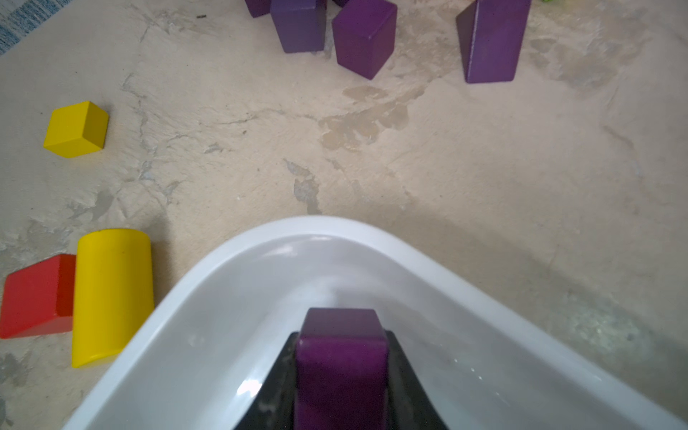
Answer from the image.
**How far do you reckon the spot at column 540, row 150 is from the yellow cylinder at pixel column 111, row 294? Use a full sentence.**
Taking depth into account, the spot at column 540, row 150 and the yellow cylinder at pixel column 111, row 294 are 9.2 inches apart.

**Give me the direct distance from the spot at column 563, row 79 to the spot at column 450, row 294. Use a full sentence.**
As the crow flies, the spot at column 563, row 79 to the spot at column 450, row 294 is 6.7 inches.

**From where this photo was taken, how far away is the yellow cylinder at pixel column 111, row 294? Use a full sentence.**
In camera coordinates, the yellow cylinder at pixel column 111, row 294 has a depth of 4.5 inches.

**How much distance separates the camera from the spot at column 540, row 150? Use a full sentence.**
The spot at column 540, row 150 lies at roughly 5.4 inches from the camera.

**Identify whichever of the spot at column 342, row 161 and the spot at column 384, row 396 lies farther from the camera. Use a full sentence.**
As for the spot at column 342, row 161 and the spot at column 384, row 396, the farther away is the spot at column 342, row 161.

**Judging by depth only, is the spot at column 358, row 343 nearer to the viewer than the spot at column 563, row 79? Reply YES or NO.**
YES

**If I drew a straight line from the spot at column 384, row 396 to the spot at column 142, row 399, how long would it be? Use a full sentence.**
Going straight from the spot at column 384, row 396 to the spot at column 142, row 399 covers 2.9 inches.

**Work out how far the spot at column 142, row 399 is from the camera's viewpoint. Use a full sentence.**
From the viewpoint of this photo, the spot at column 142, row 399 is 2.9 inches away.

